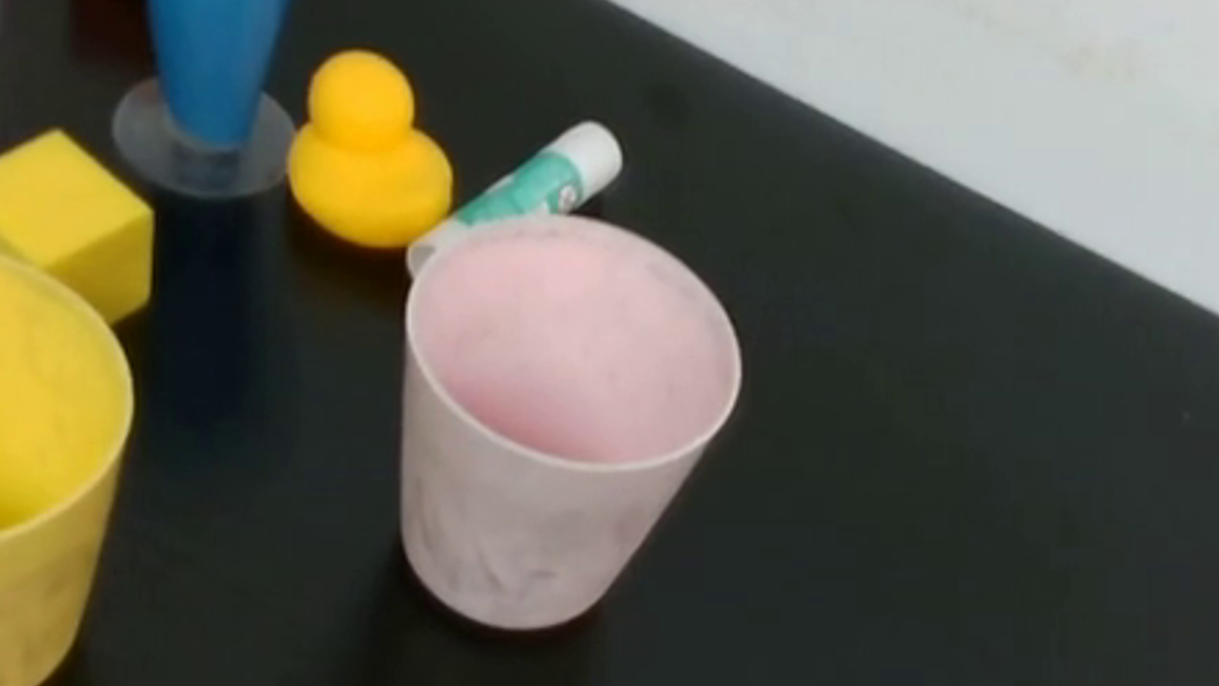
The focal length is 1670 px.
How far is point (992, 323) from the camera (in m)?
0.614
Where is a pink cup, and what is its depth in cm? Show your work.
Position in the image: (570, 390)
Edges: (572, 218), (572, 617)
Size in pixels = 617 - 218 = 399 px
Real size ≈ 11.0 cm
Depth = focal length * real size / size in pixels = 1670 * 11.0 / 399 = 46.0 cm
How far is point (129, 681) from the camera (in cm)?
41.9
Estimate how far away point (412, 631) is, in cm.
45.4
